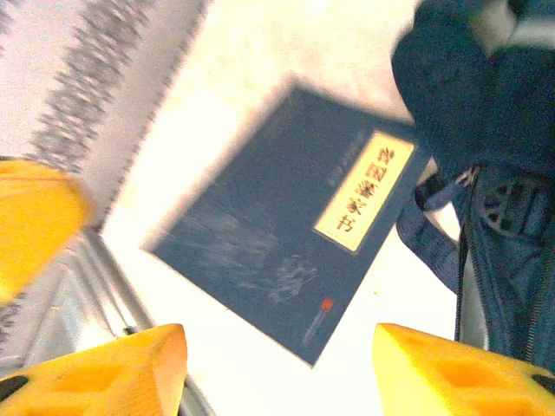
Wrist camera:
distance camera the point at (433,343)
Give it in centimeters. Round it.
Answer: 8 centimeters.
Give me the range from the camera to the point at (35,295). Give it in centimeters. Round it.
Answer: 57 centimeters.
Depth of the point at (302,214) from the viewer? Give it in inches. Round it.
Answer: 12 inches.
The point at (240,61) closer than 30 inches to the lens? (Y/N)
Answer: Y.
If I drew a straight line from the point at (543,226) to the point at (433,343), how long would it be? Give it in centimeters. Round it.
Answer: 14 centimeters.
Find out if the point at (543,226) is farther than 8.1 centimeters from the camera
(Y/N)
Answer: Y.
